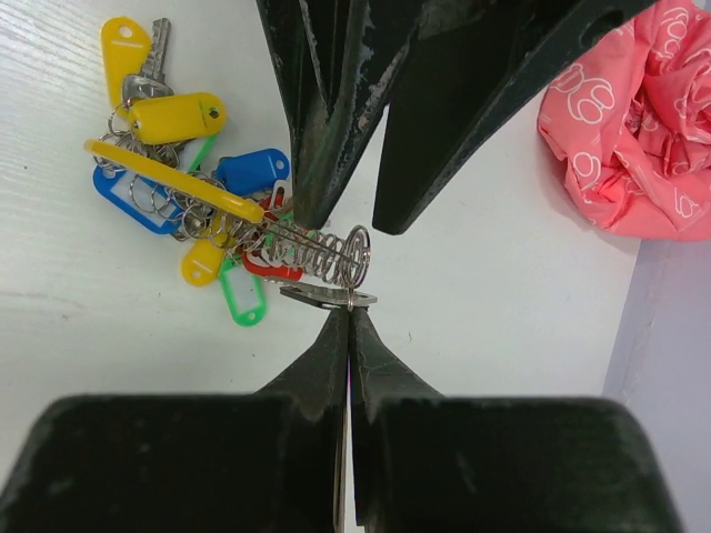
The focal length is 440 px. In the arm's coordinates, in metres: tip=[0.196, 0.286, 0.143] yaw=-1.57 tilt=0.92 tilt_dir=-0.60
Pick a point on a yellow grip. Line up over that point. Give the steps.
Yellow grip: pixel (233, 204)
Going straight down, the gripper lands at: (219, 266)
Gap right in the picture ≈ -0.032 m, ignoring height (the point only appears right of the landing spot because of the viewpoint)
Gap up in the picture ≈ 0.038 m
Picture right, in the arm's axes = (cos(yaw), sin(yaw)) = (cos(-1.57), sin(-1.57)) = (0.001, -1.000)
Picture up, in the arm's axes = (-sin(yaw), cos(yaw)) = (1.000, 0.001)
Move = gap right × picture right + gap up × picture up = -0.032 × (0.001, -1.000) + 0.038 × (1.000, 0.001) = (0.038, 0.032) m
Target = tip + move = (0.196, 0.286) + (0.038, 0.032) = (0.234, 0.318) m
Distance to move = √(0.038² + 0.032²) = 0.050 m
Lined up before moving (within 0.02 m)? 0.050 ≥ 0.02, so no
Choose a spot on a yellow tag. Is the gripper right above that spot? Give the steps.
Yellow tag: pixel (181, 117)
Going straight down, the gripper lands at: (219, 266)
Gap right in the picture ≈ -0.018 m
Gap up in the picture ≈ 0.081 m
Picture right, in the arm's axes = (cos(yaw), sin(yaw)) = (cos(-1.57), sin(-1.57)) = (0.001, -1.000)
Picture up, in the arm's axes = (-sin(yaw), cos(yaw)) = (1.000, 0.001)
Move = gap right × picture right + gap up × picture up = -0.018 × (0.001, -1.000) + 0.081 × (1.000, 0.001) = (0.081, 0.018) m
Target = tip + move = (0.196, 0.286) + (0.081, 0.018) = (0.277, 0.304) m
Distance to move = √(0.081² + 0.018²) = 0.083 m
Lined up (within 0.02 m)? 0.083 ≥ 0.02, so no
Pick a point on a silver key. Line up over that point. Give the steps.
Silver key: pixel (147, 83)
Going straight down, the gripper lands at: (219, 266)
Gap right in the picture ≈ -0.032 m
Gap up in the picture ≈ 0.097 m
Picture right, in the arm's axes = (cos(yaw), sin(yaw)) = (cos(-1.57), sin(-1.57)) = (0.001, -1.000)
Picture up, in the arm's axes = (-sin(yaw), cos(yaw)) = (1.000, 0.001)
Move = gap right × picture right + gap up × picture up = -0.032 × (0.001, -1.000) + 0.097 × (1.000, 0.001) = (0.097, 0.032) m
Target = tip + move = (0.196, 0.286) + (0.097, 0.032) = (0.293, 0.318) m
Distance to move = √(0.097² + 0.032²) = 0.102 m
Lined up before moving (within 0.02 m)? 0.102 ≥ 0.02, so no
